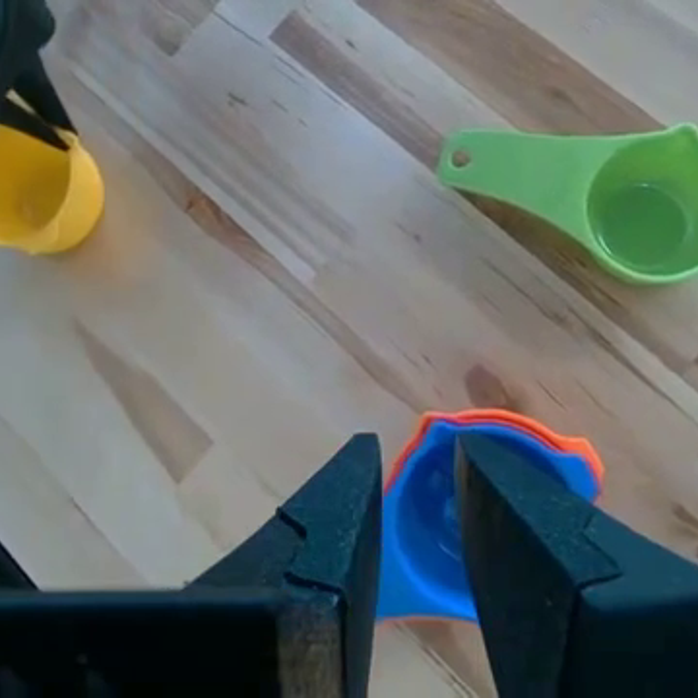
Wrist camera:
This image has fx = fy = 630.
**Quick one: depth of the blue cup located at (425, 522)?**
Roughly 26.4 centimetres.

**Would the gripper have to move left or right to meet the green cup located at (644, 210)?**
The green cup located at (644, 210)? right.

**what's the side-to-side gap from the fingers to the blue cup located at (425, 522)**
That's 1.5 centimetres right.

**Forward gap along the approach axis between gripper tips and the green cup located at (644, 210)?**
I'd say 20.8 centimetres.

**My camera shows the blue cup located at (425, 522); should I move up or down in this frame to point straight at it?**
Looks like down.

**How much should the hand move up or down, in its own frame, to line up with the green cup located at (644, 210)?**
1.3 centimetres up in the tool frame.

